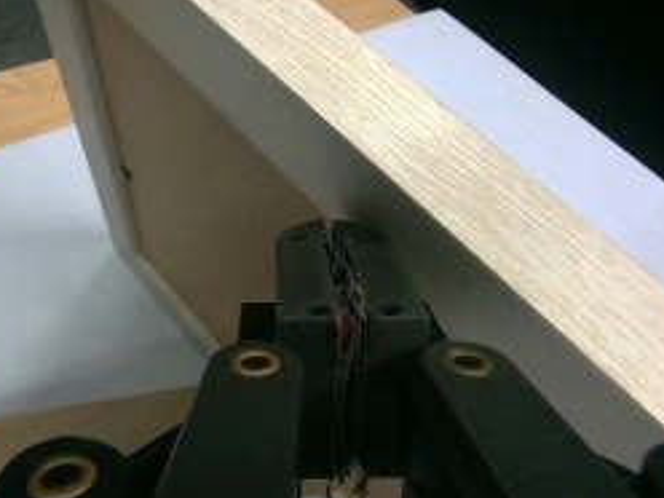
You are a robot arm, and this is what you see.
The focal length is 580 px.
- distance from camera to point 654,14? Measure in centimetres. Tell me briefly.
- Estimated at 95 centimeters.
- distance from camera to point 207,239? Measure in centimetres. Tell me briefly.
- Estimated at 21 centimeters.
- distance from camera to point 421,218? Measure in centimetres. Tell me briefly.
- Estimated at 10 centimeters.
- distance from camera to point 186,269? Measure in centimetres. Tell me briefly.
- Estimated at 25 centimeters.
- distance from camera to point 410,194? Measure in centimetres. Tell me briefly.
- Estimated at 10 centimeters.
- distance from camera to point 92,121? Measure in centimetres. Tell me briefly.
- Estimated at 22 centimeters.
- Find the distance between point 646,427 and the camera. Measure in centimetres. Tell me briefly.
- Roughly 9 centimeters from the viewpoint.
